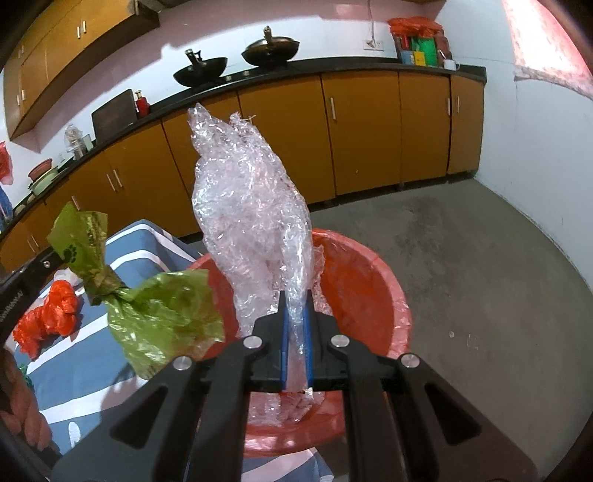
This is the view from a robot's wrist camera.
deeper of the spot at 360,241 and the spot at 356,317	the spot at 360,241
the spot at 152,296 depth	13.2 cm
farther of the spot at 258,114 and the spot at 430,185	the spot at 430,185
